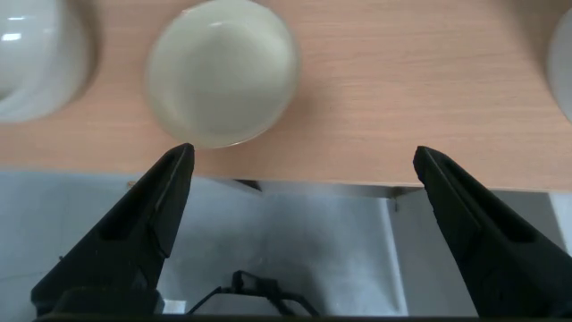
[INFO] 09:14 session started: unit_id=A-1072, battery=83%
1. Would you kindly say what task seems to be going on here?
The gripper seems to be getting ready to handle the dishes on the wooden surface.
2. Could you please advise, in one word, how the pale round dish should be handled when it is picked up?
Gently
3. Estimate the camera's range to the shallower bowl at 222,72. Answer in a sentence.
The camera is 297 mm from the shallower bowl at 222,72.
4. How far does pixel 57,197 lie from the point of view of this shot? Tell me briefly.
About 697 mm.
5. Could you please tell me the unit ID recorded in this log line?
The unit ID is A-1072.
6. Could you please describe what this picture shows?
The picture shows a black two-fingered gripper near the edge of a wooden surface with pale round dishes on it, and a grey area below.
